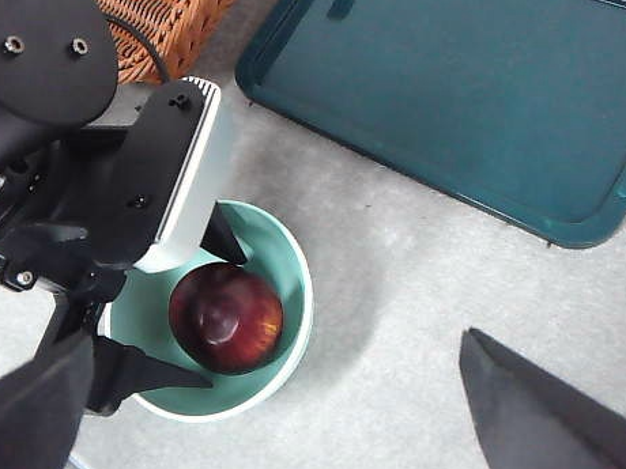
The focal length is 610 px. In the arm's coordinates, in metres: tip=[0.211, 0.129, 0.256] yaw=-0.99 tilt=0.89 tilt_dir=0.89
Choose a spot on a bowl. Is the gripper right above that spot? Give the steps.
Bowl: pixel (275, 258)
Going straight down, the gripper lands at: (428, 449)
Error right in the picture ≈ -0.075 m
Error up in the picture ≈ 0.103 m
Picture right, in the arm's axes = (cos(yaw), sin(yaw)) = (cos(-0.99), sin(-0.99)) = (0.549, -0.836)
Picture up, in the arm's axes = (-sin(yaw), cos(yaw)) = (0.836, 0.549)
Move = error right × picture right + error up × picture up = -0.075 × (0.549, -0.836) + 0.103 × (0.836, 0.549) = (0.045, 0.119) m
Target = tip + move = (0.211, 0.129) + (0.045, 0.119) = (0.256, 0.248) m
Distance to move = √(0.045² + 0.119²) = 0.127 m
Lined up (within 0.02 m)? 0.127 ≥ 0.02, so no
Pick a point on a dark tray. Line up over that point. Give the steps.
Dark tray: pixel (520, 86)
Going straight down, the gripper lands at: (428, 449)
Error right in the picture ≈ 0.076 m
Error up in the picture ≈ 0.204 m
Picture right, in the arm's axes = (cos(yaw), sin(yaw)) = (cos(-0.99), sin(-0.99)) = (0.549, -0.836)
Picture up, in the arm's axes = (-sin(yaw), cos(yaw)) = (0.836, 0.549)
Move = error right × picture right + error up × picture up = 0.076 × (0.549, -0.836) + 0.204 × (0.836, 0.549) = (0.212, 0.048) m
Target = tip + move = (0.211, 0.129) + (0.212, 0.048) = (0.423, 0.177) m
Distance to move = √(0.212² + 0.048²) = 0.217 m
Already lined up (within 0.02 m)? 0.217 ≥ 0.02, so no
